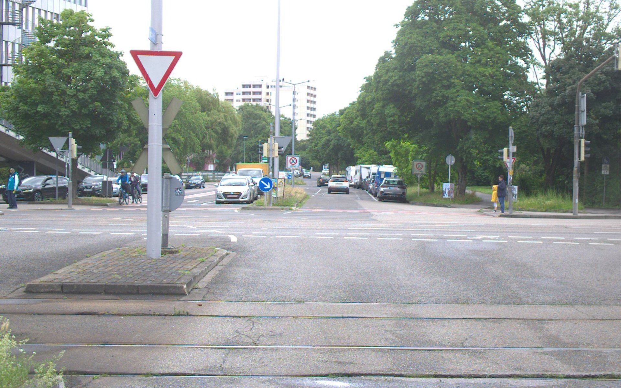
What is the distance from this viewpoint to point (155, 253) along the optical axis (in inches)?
709

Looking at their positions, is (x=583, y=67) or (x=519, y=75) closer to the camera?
(x=583, y=67)

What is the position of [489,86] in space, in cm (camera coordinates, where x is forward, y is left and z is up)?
(6655, -1088, 616)

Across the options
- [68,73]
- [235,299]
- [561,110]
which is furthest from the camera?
[561,110]

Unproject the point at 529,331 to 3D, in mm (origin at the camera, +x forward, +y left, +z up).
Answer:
(11033, -2198, -1400)

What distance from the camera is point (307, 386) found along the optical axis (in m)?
7.93

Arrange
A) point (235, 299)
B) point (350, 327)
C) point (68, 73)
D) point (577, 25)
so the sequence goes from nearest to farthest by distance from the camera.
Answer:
1. point (350, 327)
2. point (235, 299)
3. point (68, 73)
4. point (577, 25)

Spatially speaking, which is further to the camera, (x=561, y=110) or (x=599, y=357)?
(x=561, y=110)

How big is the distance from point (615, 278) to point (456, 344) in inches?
256

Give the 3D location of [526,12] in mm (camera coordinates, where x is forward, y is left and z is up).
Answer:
(65883, -12979, 10508)

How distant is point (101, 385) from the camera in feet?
25.5

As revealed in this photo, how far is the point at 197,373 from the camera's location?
852cm

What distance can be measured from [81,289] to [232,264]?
383 cm

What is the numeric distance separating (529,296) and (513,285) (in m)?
0.96

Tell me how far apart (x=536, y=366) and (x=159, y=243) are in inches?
489

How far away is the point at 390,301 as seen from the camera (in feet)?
44.4

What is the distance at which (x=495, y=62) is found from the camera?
66.9 meters

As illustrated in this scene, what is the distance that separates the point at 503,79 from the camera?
210 ft

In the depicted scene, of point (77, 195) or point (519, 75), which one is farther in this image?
point (519, 75)

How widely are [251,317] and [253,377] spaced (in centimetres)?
351

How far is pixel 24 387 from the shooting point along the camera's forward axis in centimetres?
718

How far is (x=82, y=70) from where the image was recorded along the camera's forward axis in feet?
170

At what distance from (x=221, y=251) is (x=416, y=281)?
4.69 meters
